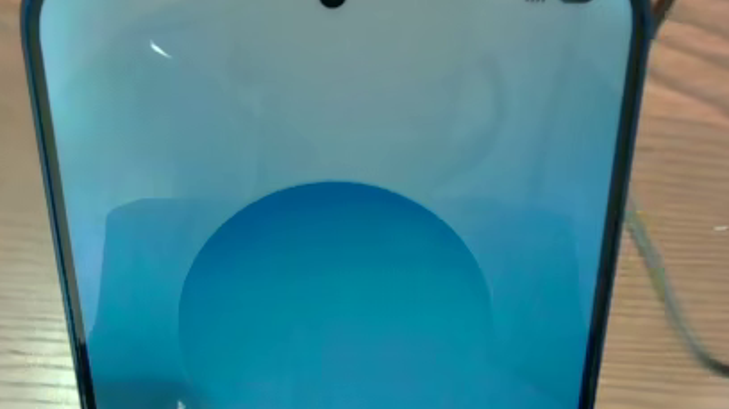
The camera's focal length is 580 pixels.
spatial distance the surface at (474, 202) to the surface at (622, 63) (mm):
25
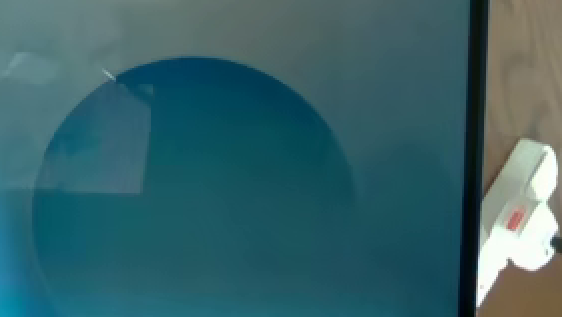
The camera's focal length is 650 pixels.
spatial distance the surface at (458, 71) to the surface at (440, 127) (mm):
7
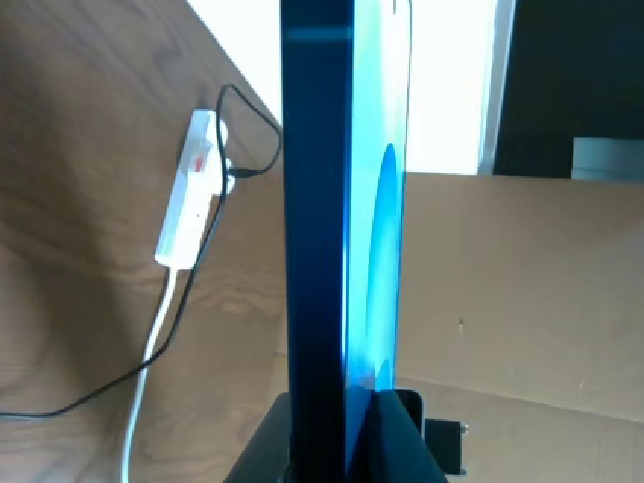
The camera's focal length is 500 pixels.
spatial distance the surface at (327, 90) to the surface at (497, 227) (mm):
935
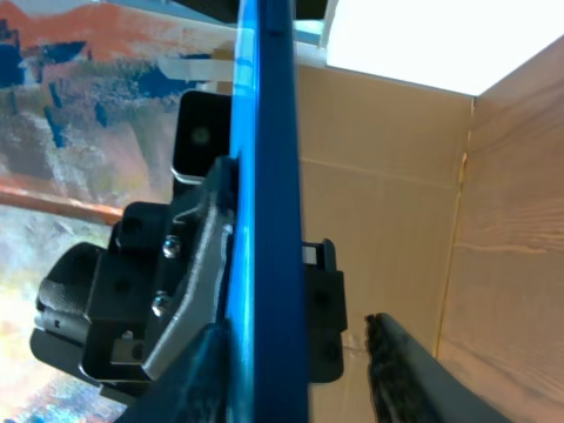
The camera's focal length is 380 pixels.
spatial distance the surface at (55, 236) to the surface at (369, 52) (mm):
772
